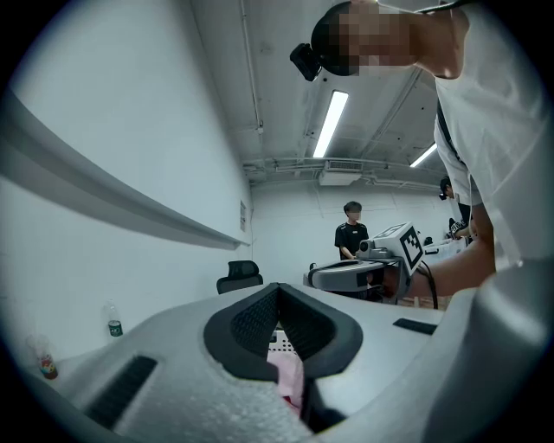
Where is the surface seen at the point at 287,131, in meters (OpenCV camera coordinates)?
(0.193, -1.548, 2.020)

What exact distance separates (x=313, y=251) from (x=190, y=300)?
237.8 centimetres

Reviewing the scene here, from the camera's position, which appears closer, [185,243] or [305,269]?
[185,243]

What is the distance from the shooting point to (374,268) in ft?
0.46

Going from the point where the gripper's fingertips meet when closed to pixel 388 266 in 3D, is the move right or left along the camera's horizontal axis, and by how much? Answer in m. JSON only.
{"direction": "right", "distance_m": 0.139}

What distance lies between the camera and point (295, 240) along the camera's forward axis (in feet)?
9.09

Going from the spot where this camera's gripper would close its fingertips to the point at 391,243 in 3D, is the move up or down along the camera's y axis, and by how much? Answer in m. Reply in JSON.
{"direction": "up", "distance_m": 0.021}

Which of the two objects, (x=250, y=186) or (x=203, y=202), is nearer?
(x=203, y=202)

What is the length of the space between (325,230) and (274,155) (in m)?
1.96

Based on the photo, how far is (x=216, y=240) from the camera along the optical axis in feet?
4.95

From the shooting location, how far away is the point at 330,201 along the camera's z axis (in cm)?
300.0

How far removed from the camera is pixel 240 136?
1.85 metres

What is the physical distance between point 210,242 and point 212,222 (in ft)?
1.07

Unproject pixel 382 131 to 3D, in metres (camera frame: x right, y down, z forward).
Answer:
(2.012, -1.714, 1.798)

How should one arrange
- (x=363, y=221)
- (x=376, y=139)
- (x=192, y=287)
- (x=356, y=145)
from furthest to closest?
(x=363, y=221), (x=356, y=145), (x=376, y=139), (x=192, y=287)

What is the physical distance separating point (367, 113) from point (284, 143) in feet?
5.26

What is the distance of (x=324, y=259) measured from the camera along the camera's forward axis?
2.66m

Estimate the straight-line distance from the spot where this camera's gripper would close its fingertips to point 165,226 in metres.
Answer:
1.00

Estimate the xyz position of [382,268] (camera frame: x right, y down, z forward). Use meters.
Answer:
(0.140, 0.064, 0.141)

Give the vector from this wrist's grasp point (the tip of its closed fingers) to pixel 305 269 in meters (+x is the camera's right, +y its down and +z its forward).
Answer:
(0.587, 0.976, 2.503)

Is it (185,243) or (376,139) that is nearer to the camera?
(185,243)

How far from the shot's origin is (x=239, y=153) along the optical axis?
2.19 metres

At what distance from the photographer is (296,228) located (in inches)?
111.47

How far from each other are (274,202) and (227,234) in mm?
1710

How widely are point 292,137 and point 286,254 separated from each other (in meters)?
2.31

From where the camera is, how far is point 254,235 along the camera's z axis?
279.3 centimetres

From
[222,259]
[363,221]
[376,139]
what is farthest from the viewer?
[363,221]
